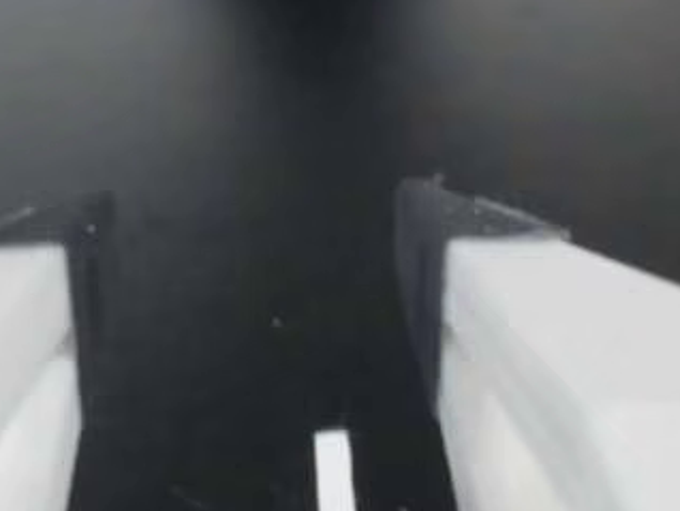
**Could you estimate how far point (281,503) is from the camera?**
37 centimetres

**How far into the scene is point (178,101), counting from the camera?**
48 centimetres

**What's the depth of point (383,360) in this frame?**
39 centimetres

